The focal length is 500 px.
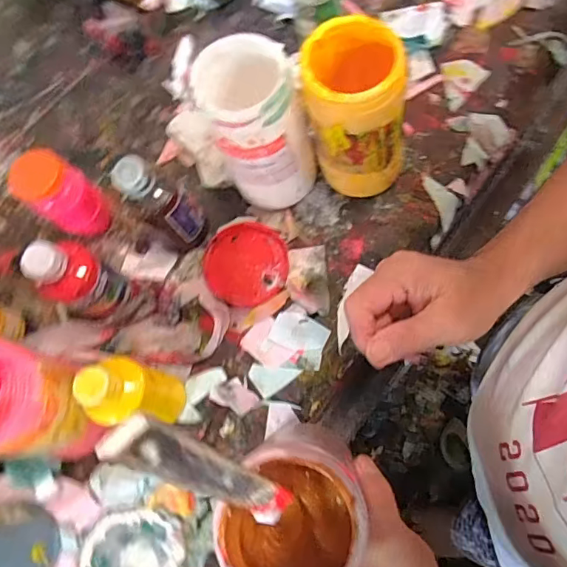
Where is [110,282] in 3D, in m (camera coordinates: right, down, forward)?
(-0.178, 0.001, 0.554)

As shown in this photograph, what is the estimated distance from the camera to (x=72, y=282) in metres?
0.541

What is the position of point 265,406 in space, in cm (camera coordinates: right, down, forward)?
(-1.8, 13.3, 53.7)

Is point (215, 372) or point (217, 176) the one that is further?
point (217, 176)

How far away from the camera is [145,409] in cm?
49.0

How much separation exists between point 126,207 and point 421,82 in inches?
15.07

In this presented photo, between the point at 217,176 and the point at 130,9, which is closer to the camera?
the point at 217,176

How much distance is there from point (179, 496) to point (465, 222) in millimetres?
419

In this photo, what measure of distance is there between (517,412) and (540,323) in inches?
3.22

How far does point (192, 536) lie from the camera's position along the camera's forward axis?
0.500 meters

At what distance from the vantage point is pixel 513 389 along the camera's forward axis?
1.280 feet

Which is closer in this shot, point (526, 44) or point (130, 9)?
point (526, 44)

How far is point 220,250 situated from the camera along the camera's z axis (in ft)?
1.943

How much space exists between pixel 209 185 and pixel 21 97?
0.315 meters

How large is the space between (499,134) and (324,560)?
1.647ft

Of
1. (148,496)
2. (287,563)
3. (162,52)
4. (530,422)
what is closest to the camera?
(287,563)

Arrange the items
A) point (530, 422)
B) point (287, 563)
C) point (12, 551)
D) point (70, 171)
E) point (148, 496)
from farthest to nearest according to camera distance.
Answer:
point (70, 171) → point (148, 496) → point (12, 551) → point (530, 422) → point (287, 563)

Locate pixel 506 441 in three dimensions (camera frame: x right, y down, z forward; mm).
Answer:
(182, 130, 385)

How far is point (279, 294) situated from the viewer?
567 millimetres

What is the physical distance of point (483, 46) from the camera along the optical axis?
63.0 cm

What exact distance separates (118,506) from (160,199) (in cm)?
31.8

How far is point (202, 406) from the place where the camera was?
0.549 m

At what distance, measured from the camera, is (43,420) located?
0.446 m
